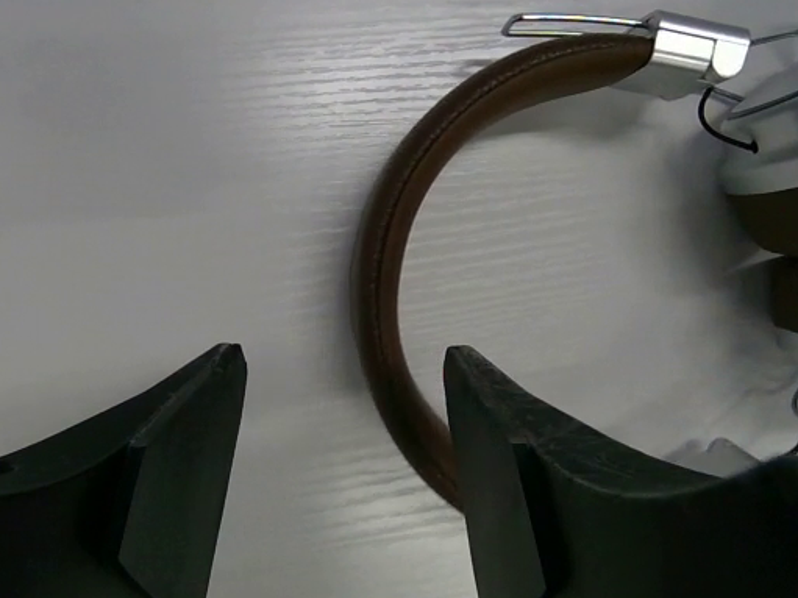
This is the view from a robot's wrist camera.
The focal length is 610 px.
### If the picture were rotated 90 degrees clockwise, would the brown headband @ 556,69 appear below or above the headphones @ 789,175?
Above.

### If the image were spun half a turn in its own plane, would the headphones @ 789,175 lie to the right or left of the brown headband @ 556,69?
Left.

